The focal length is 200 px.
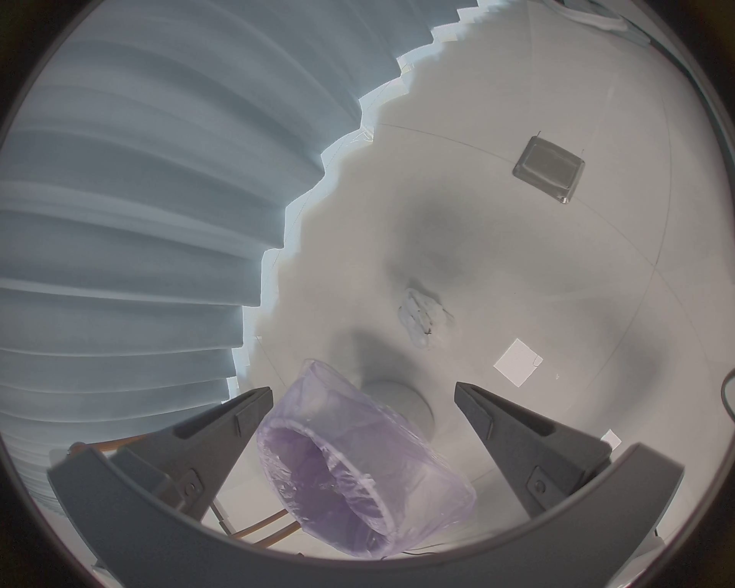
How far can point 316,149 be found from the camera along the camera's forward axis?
0.454 m

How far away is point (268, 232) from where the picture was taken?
1.629ft

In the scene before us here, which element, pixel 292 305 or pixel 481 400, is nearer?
pixel 481 400

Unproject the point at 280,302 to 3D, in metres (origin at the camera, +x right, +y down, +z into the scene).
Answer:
(-0.261, 0.023, 0.573)

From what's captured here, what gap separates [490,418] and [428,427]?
1.172 ft

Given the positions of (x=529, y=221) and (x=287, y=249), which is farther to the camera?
(x=287, y=249)

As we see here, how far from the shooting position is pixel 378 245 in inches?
16.31

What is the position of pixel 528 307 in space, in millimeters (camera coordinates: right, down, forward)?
(265, 21, 270)

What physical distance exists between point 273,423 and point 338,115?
0.637m

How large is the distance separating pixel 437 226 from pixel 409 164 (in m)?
0.162

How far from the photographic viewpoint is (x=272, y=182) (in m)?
0.446

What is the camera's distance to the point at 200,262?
1.423 ft

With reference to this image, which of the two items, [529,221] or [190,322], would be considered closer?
[529,221]

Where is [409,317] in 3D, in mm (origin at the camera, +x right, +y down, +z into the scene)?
(71, 39, 326)

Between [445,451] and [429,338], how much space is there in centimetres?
25.6

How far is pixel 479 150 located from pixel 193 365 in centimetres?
104.8

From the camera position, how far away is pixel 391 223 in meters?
0.400

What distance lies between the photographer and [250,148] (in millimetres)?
322

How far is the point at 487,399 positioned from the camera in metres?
0.070

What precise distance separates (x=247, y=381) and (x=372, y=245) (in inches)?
28.29

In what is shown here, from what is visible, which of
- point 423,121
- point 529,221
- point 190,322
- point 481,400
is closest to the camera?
point 481,400

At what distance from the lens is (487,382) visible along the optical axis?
296 mm

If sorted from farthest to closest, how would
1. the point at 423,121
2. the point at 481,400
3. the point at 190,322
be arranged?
the point at 190,322, the point at 423,121, the point at 481,400
